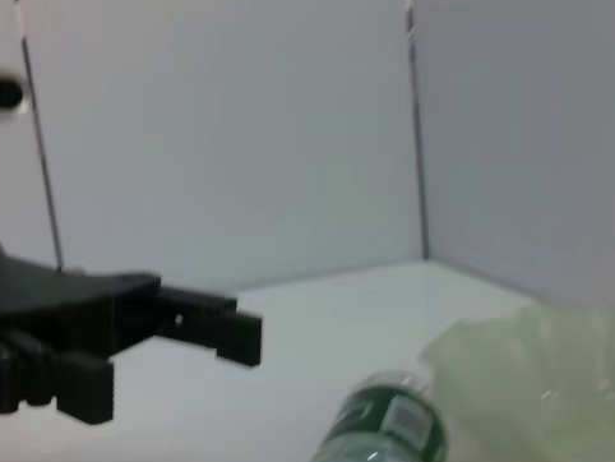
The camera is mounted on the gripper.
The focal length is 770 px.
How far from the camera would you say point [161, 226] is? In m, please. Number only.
0.792
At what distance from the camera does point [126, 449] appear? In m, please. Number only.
0.487
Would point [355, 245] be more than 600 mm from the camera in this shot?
Yes
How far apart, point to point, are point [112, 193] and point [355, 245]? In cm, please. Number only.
27.1
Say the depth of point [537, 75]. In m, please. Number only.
0.662
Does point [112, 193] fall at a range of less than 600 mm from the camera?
No
